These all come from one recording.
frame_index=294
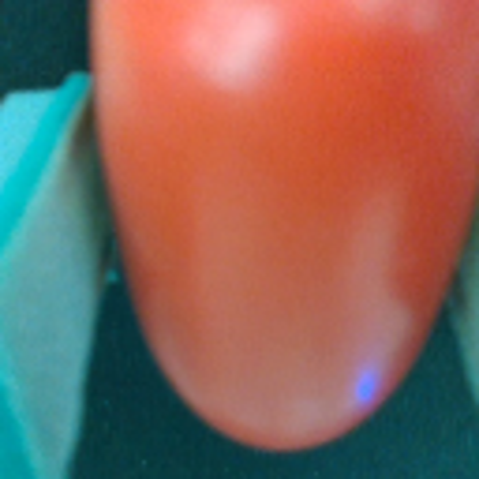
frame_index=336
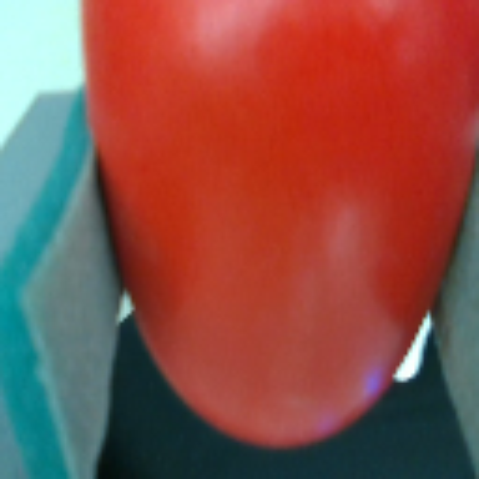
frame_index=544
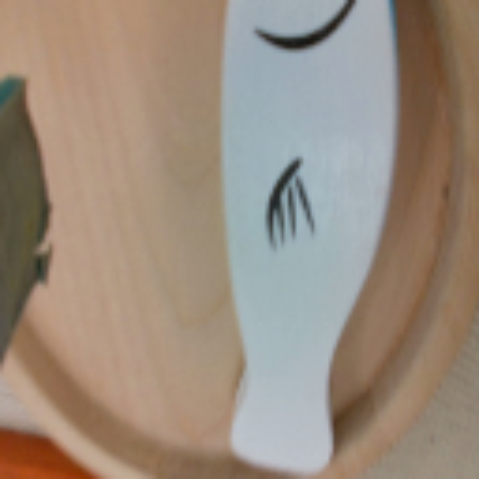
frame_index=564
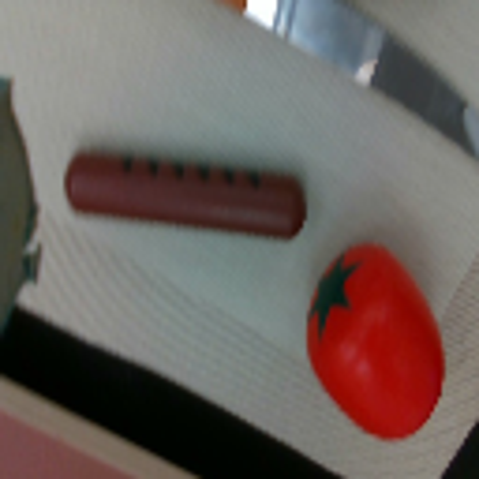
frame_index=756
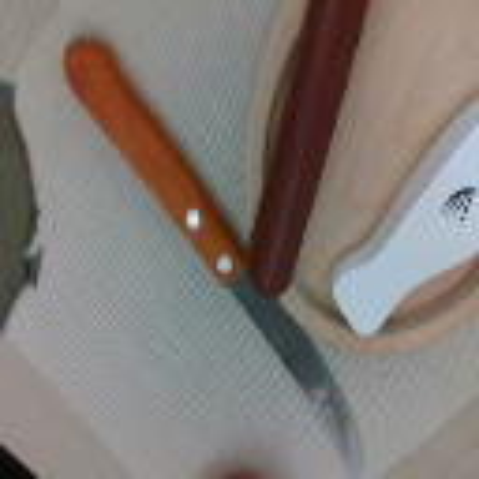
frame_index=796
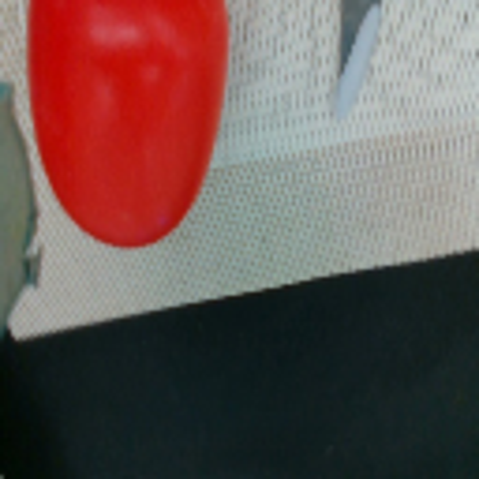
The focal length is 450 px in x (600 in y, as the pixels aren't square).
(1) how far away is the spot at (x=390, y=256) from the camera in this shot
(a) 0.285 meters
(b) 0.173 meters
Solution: b
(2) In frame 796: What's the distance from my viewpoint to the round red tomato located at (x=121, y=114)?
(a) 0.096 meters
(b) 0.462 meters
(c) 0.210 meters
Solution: a
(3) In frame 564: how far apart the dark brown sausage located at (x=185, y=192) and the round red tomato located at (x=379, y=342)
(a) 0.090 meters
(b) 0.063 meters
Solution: a
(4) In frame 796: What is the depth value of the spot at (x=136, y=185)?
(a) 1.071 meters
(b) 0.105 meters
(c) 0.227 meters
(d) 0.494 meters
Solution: b
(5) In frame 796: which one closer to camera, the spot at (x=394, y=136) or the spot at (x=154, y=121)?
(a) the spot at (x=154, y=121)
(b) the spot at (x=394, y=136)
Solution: a
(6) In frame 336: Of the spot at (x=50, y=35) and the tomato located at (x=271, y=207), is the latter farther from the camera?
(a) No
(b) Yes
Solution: a
